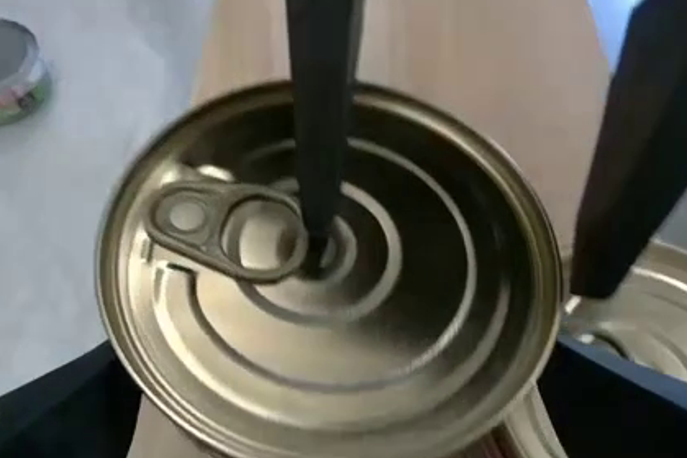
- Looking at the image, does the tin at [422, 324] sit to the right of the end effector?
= yes
